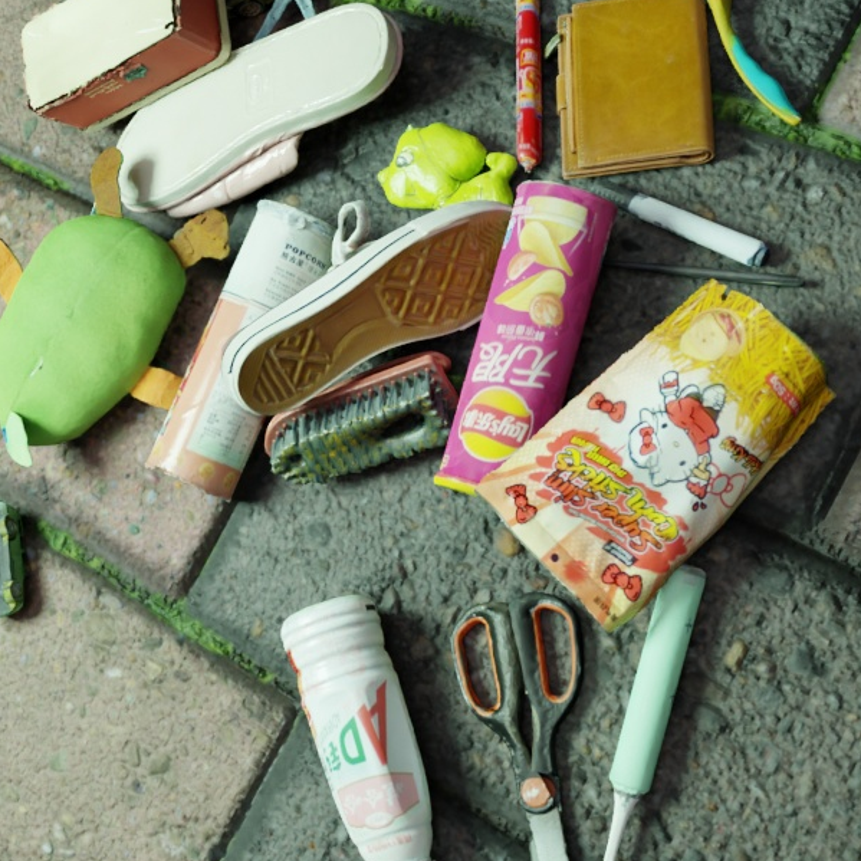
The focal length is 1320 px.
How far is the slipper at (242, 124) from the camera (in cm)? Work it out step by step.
Opposite edges: (121, 200), (398, 26)
Actual span parallel to the image plane ~ 25.5 cm
Span in the image = sqrt((398 - 121)**2 + (200 - 26)**2) = 327 px
Distance = focal length * actual span / span in the image = 1320 * 25.5 / 327 = 102.9 cm
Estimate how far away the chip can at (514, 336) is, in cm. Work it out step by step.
Opposite edges: (562, 183), (474, 493)
Actual span parallel to the image plane ~ 21.5 cm
Span in the image = sqrt((562 - 474)**2 + (493 - 183)**2) = 322 px
Distance = focal length * actual span / span in the image = 1320 * 21.5 / 322 = 88.1 cm
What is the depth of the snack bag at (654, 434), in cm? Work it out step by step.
Opposite edges: (540, 564), (786, 327)
Actual span parallel to the image plane ~ 21.3 cm
Span in the image = sqrt((786 - 540)**2 + (564 - 327)**2) = 342 px
Distance = focal length * actual span / span in the image = 1320 * 21.3 / 342 = 82.2 cm
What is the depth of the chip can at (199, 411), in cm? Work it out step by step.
Opposite edges: (305, 212), (187, 484)
Actual span parallel to the image plane ~ 21.8 cm
Span in the image = sqrt((305 - 187)**2 + (484 - 212)**2) = 296 px
Distance = focal length * actual span / span in the image = 1320 * 21.8 / 296 = 97.2 cm
